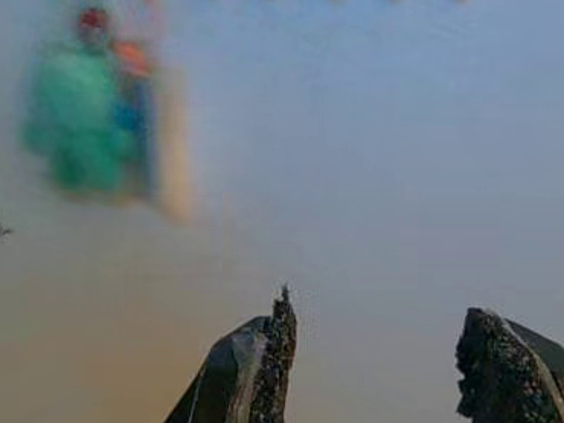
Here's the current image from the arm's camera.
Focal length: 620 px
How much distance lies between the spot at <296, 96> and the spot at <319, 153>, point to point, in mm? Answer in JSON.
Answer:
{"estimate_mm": 43}
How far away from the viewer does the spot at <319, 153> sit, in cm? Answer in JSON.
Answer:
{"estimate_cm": 45.7}
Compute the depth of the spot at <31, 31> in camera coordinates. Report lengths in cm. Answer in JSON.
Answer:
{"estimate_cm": 43.8}
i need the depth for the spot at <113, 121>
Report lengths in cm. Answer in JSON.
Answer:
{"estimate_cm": 44.9}
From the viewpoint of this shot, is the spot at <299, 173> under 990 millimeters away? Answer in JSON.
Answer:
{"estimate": true}
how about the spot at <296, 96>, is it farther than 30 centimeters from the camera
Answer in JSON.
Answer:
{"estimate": true}
